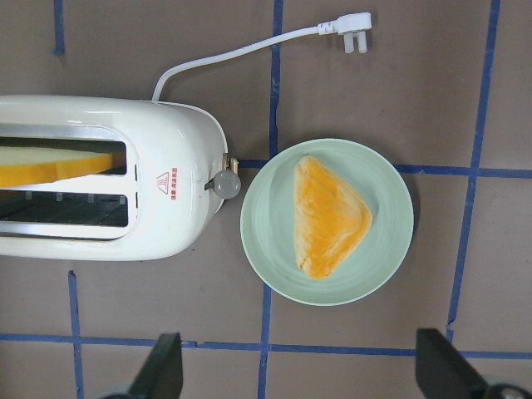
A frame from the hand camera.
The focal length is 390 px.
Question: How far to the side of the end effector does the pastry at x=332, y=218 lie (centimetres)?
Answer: To be in line with the pastry at x=332, y=218, the fingertips should slide 5.6 cm to the right.

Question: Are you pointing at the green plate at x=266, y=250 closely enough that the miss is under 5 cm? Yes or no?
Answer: Yes.

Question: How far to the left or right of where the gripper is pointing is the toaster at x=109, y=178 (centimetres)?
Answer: Lining my fingers up with the toaster at x=109, y=178 takes a sideways move of 13.5 cm to the left.

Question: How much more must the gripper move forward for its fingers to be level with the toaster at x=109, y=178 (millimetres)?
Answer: The toaster at x=109, y=178 lies ahead of the gripper tips, along the gripper axis, by 147 mm.

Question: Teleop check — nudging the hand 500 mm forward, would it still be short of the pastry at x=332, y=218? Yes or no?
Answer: No.

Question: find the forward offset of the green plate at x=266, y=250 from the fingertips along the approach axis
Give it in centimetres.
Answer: The forward distance from the fingertips along the approach axis to the green plate at x=266, y=250 is 30.2 cm.

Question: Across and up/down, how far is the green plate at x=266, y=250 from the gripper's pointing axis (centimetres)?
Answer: In the tool frame, pointing the fingers straight at the green plate at x=266, y=250 calls for a shift of 1.4 cm to the left and 3.7 cm down.

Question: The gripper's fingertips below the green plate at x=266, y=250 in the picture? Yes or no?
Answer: Yes.

